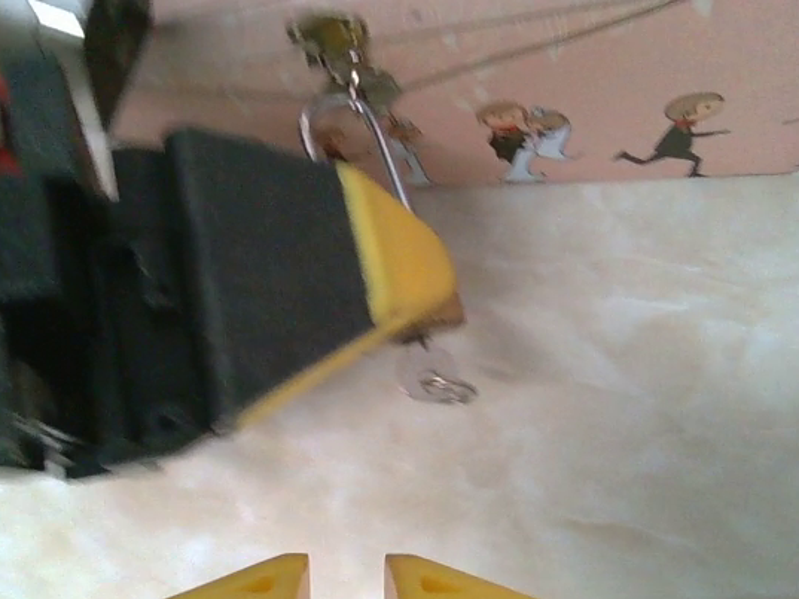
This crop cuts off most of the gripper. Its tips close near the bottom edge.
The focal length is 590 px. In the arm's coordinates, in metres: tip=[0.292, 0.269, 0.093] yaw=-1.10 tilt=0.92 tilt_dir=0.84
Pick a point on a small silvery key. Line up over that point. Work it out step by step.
Small silvery key: pixel (439, 387)
Where the gripper would land: (469, 591)
Gap right in the image ~ -0.004 m
Gap up in the image ~ 0.060 m
Image right, in the arm's axes = (cos(yaw), sin(yaw)) = (cos(-1.10), sin(-1.10)) = (0.454, -0.891)
Image up, in the arm's axes = (-sin(yaw), cos(yaw)) = (0.891, 0.454)
Move = gap right * image right + gap up * image up = -0.004 * (0.454, -0.891) + 0.060 * (0.891, 0.454) = (0.052, 0.031) m
Target = tip + move = (0.292, 0.269) + (0.052, 0.031) = (0.344, 0.300) m
Distance to move = sqrt(0.052**2 + 0.031**2) = 0.061 m
Lined up already (within 0.02 m)? 0.061 >= 0.02, so no
